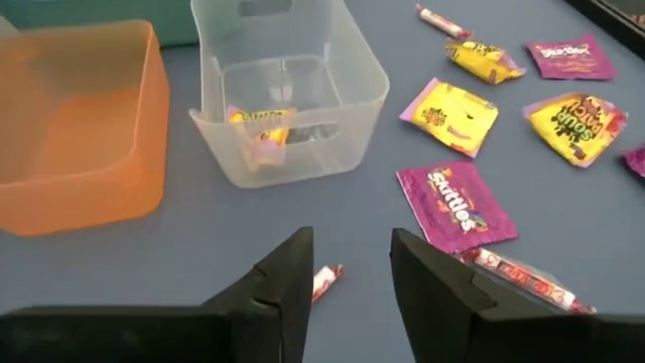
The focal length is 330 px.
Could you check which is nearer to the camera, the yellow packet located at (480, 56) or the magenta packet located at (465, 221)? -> The magenta packet
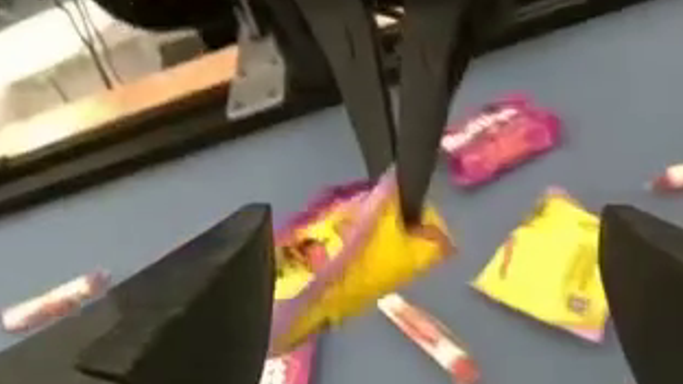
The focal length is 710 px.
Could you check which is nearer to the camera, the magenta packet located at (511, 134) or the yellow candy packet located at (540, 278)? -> The yellow candy packet
